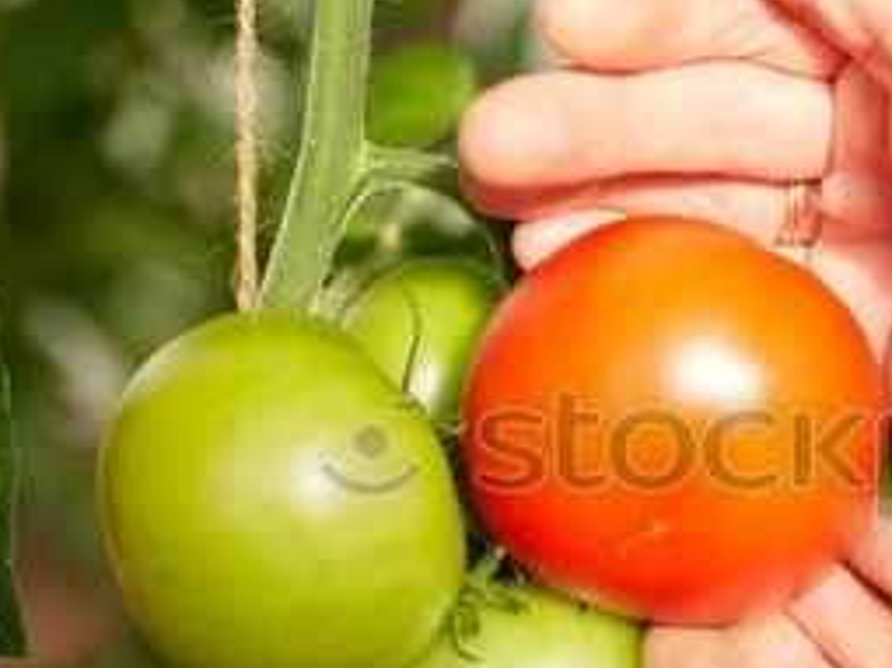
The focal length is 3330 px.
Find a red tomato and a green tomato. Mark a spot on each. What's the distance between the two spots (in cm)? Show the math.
Red tomato: at (673, 424), depth ≈ 57.2 cm
Green tomato: at (278, 512), depth ≈ 52.8 cm
Gap in the image plane ≈ 6.2 cm
Depth gap = 57.2 − 52.8 = 4.4 cm
Distance = √(gap in the image plane² + depth gap²) = √(6.2² + 4.4²) = 7.6 cm
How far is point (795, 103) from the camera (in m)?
0.650
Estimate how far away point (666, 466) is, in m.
0.572
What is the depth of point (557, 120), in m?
0.619
